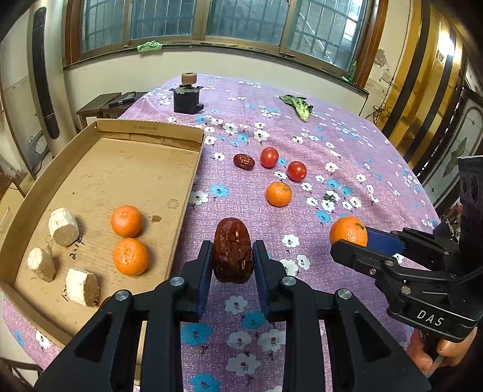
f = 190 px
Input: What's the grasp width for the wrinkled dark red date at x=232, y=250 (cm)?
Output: 2.4 cm
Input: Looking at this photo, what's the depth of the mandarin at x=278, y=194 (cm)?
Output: 22.0 cm
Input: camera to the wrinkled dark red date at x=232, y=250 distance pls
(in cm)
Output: 10.7 cm
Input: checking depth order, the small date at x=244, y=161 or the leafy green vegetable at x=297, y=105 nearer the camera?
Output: The small date
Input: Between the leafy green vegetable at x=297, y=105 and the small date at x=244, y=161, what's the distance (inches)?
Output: 13.9 in
